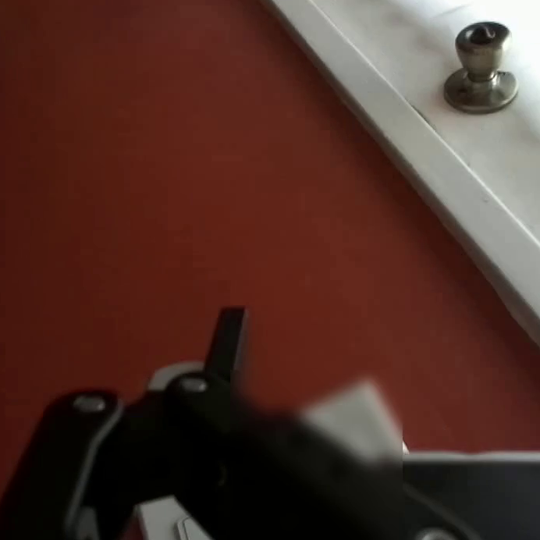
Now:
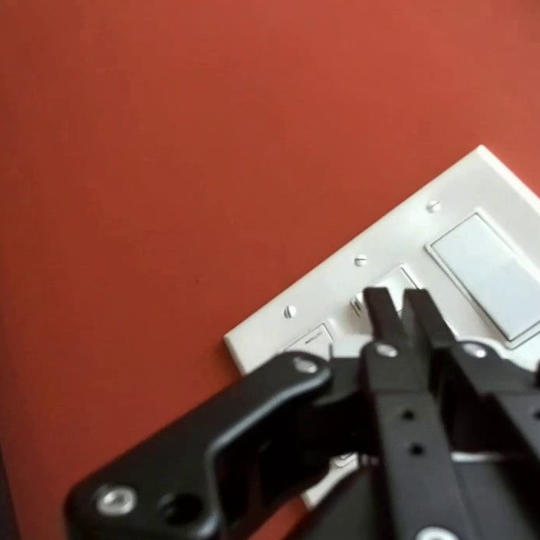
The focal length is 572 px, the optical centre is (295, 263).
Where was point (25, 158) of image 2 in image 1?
out of view
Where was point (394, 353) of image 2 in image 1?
on the gripper
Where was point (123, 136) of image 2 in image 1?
[87, 293]
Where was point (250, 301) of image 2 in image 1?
hidden
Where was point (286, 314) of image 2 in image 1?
hidden
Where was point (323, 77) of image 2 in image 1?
[262, 290]
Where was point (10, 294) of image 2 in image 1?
out of view
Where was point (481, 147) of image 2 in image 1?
[367, 383]
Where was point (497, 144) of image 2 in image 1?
[379, 383]
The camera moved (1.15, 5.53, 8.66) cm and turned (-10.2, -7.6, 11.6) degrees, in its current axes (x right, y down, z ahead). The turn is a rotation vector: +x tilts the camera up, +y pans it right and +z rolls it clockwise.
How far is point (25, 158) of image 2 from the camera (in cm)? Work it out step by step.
Match in image 1: out of view, so can't triangulate
Depth by eye ~ 42.4 cm
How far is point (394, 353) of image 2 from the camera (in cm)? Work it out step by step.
Match in image 1: it moves with the camera, so can't triangulate
Depth by eye ~ 12.6 cm
